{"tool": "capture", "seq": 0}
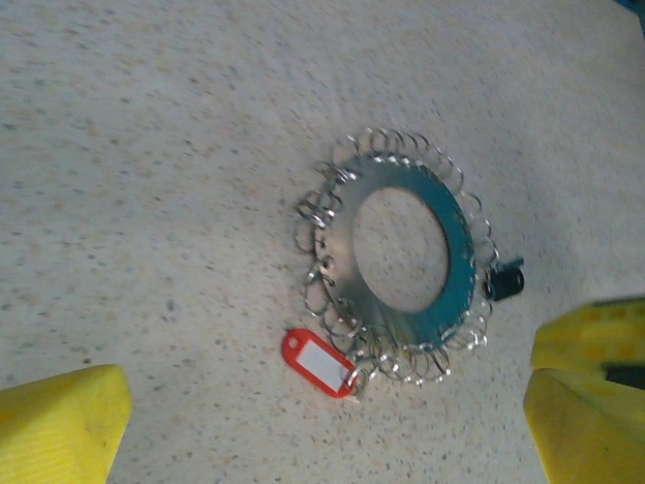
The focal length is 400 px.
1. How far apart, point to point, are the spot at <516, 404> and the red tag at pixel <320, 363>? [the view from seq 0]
~18 cm
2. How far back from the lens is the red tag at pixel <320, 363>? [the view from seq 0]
~22 cm
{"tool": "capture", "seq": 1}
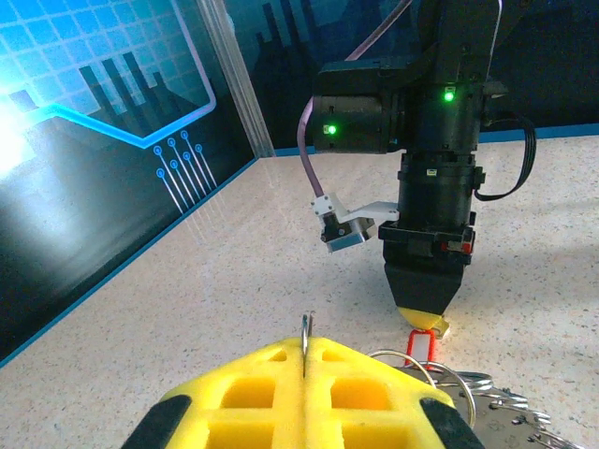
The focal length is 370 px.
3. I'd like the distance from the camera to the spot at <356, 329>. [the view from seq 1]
~35 cm
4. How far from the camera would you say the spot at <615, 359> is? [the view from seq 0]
~18 cm
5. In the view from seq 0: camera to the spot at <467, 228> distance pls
~31 cm
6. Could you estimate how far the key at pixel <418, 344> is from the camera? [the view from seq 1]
~31 cm
